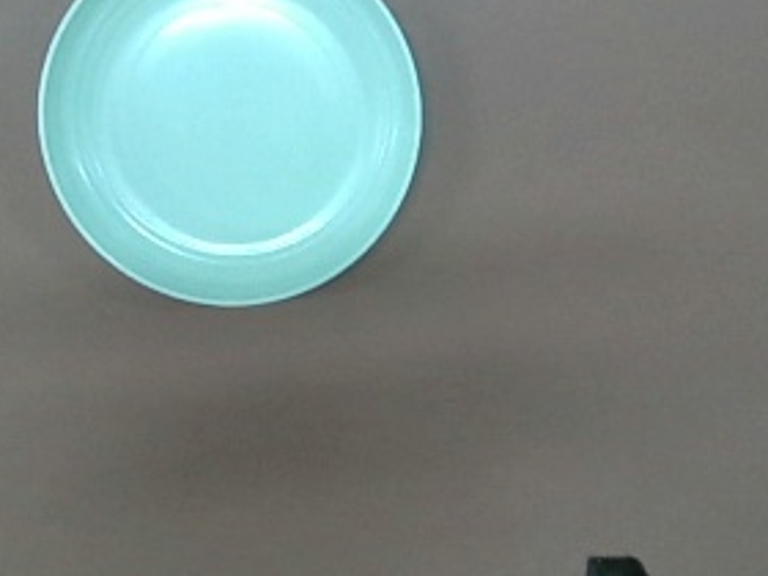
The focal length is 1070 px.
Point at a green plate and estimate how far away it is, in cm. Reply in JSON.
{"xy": [229, 105], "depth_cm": 56.8}
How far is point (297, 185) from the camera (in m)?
0.573
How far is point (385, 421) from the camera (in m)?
0.600
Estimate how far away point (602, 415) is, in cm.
60.4
